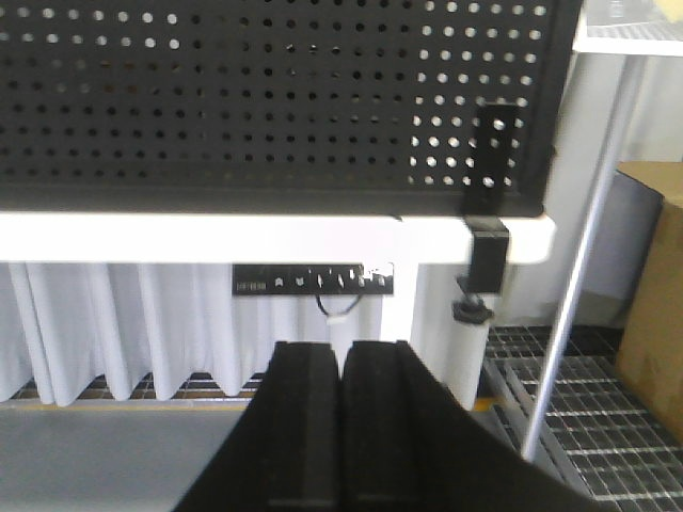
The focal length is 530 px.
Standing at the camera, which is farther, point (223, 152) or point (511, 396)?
point (511, 396)

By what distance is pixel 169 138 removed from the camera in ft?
1.338

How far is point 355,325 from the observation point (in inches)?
51.91

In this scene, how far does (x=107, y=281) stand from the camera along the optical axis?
121.5cm

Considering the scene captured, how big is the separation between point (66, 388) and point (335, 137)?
1.212 m

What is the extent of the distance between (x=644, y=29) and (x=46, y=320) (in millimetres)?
1261

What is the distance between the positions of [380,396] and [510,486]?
0.106ft

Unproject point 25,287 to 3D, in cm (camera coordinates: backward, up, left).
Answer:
(-119.1, -11.1, 70.9)

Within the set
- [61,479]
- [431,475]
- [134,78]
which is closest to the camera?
[431,475]

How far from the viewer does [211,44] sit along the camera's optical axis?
15.08 inches

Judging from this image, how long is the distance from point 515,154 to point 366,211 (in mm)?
129

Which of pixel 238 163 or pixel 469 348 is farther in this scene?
pixel 469 348

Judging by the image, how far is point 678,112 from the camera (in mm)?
1272

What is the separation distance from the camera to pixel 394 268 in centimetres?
43.5

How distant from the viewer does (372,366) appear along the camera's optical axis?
0.106 meters

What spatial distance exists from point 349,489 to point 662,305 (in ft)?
4.077

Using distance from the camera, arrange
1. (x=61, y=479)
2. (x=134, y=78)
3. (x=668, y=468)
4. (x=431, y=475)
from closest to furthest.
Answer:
(x=431, y=475) → (x=134, y=78) → (x=668, y=468) → (x=61, y=479)

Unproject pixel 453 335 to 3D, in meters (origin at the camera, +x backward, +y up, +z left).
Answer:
(-1.361, -0.251, -0.287)

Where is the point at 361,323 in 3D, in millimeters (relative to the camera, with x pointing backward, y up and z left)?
(-1323, -215, -49)

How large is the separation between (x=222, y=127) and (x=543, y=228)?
0.274 meters

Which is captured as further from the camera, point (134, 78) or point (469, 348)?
point (469, 348)

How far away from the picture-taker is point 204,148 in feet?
1.357

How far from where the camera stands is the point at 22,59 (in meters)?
0.378
